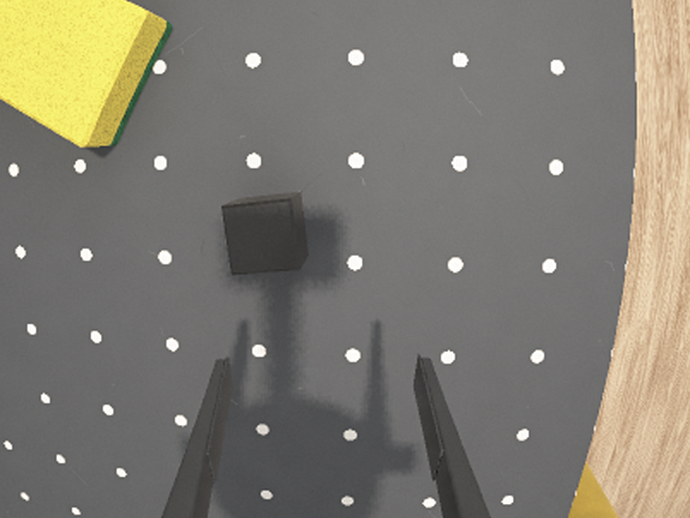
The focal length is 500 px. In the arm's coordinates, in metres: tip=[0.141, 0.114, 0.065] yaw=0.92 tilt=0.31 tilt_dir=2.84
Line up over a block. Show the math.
Block: pixel (265, 234)
Spot straight below the gripper: (341, 290)
Error right in the image ≈ -0.029 m
Error up in the image ≈ 0.031 m
Image right, in the arm's axes = (cos(yaw), sin(yaw)) = (cos(0.92), sin(0.92)) = (0.606, 0.796)
Image up, in the arm's axes = (-sin(yaw), cos(yaw)) = (-0.796, 0.606)
Move = error right · image right + error up · image up = -0.029 · (0.606, 0.796) + 0.031 · (-0.796, 0.606) = (-0.042, -0.004) m
Target = tip + move = (0.141, 0.114) + (-0.042, -0.004) = (0.099, 0.110) m
Distance to move = √((-0.042)² + (-0.004)²) = 0.042 m
Lined up already (within 0.02 m)? 0.042 ≥ 0.02, so no
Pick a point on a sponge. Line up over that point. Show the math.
Sponge: pixel (60, 50)
Spot straight below the gripper: (341, 290)
Error right in the image ≈ -0.120 m
Error up in the image ≈ 0.113 m
Image right, in the arm's axes = (cos(yaw), sin(yaw)) = (cos(0.92), sin(0.92)) = (0.606, 0.796)
Image up, in the arm's axes = (-sin(yaw), cos(yaw)) = (-0.796, 0.606)
Move = error right · image right + error up · image up = -0.120 · (0.606, 0.796) + 0.113 · (-0.796, 0.606) = (-0.163, -0.027) m
Target = tip + move = (0.141, 0.114) + (-0.163, -0.027) = (-0.022, 0.087) m
Distance to move = √((-0.163)² + (-0.027)²) = 0.165 m
Lined up already (within 0.02 m)? 0.165 ≥ 0.02, so no
